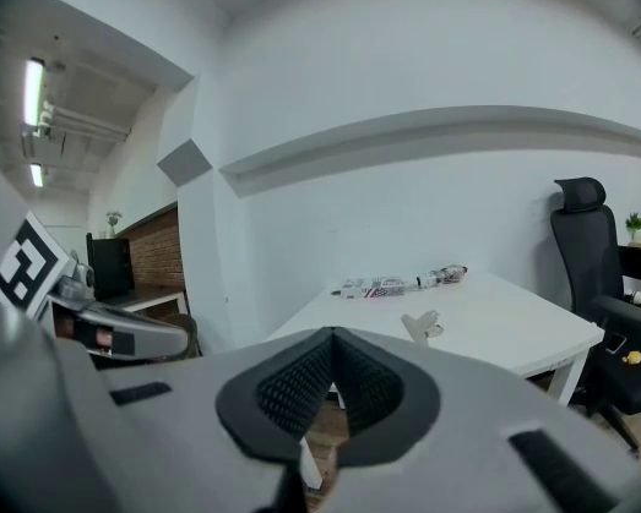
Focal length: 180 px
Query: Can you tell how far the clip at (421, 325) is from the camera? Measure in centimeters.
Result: Approx. 43.3 centimeters
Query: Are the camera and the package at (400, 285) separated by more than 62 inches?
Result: No
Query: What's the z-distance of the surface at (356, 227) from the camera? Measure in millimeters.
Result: Approx. 870 millimeters
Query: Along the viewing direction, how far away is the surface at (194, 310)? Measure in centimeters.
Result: Approx. 110.3 centimeters
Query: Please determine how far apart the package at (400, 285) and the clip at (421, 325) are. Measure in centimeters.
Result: Approx. 26.9 centimeters
